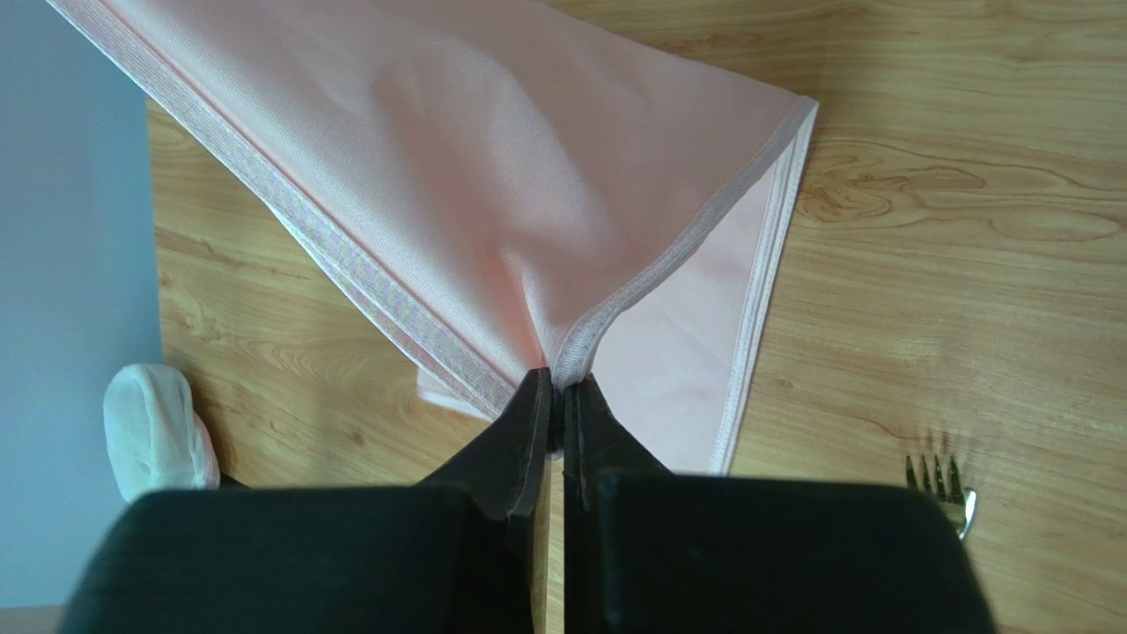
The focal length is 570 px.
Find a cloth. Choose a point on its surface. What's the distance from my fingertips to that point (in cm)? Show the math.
Where the fingertips would meet: pixel (553, 380), depth ≈ 14.9 cm
Cloth: pixel (158, 441), depth ≈ 58.1 cm
Ahead = object depth - fingertip depth = 58.1 - 14.9 = 43.2 cm
Right of the fingertips ≈ -41.0 cm
Down from the fingertips ≈ 11.4 cm
Distance = √(ahead² + right² + down²) = √(43.2² + (-41.0)² + 11.4²) = 60.6 cm
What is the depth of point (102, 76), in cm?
62.3
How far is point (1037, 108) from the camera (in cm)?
24.5
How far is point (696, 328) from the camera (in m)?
0.326
